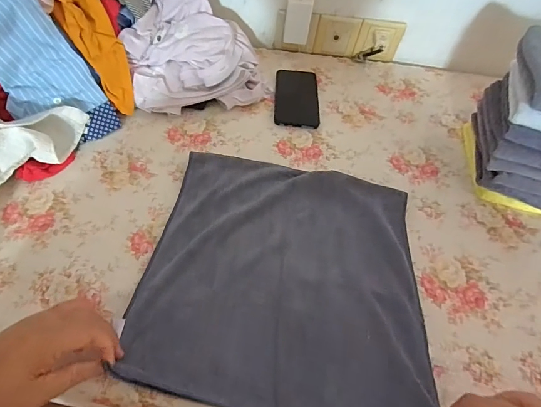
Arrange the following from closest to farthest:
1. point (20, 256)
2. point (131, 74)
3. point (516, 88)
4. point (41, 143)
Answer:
point (20, 256) < point (41, 143) < point (516, 88) < point (131, 74)

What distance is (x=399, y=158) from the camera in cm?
60.7

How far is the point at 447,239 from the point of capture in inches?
20.51

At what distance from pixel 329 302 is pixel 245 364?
120mm

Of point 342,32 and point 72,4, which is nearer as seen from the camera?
point 72,4

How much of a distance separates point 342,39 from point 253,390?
26.86 inches

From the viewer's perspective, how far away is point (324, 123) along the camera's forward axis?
633 mm

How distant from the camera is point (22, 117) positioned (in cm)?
49.2

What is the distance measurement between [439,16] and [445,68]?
10.6 centimetres

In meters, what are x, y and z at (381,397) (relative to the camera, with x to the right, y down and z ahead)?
(0.106, 0.190, 0.382)

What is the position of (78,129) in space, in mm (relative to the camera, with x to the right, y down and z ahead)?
(-305, -117, 524)

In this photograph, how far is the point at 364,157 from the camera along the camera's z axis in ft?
1.958

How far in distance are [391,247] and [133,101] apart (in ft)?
1.515

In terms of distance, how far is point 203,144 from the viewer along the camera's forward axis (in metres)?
0.571

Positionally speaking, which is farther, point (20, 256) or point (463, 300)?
point (463, 300)

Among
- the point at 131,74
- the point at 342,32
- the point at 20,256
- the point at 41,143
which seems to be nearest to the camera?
the point at 20,256

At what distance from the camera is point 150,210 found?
0.483 meters

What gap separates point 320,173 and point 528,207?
304 millimetres

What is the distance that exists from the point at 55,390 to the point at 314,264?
30.2 centimetres

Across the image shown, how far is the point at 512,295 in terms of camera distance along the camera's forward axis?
0.482 metres

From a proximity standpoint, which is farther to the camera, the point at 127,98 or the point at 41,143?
the point at 127,98

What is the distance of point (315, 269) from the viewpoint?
0.457 meters

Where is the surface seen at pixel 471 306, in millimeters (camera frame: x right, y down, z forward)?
(235, 120, 466)
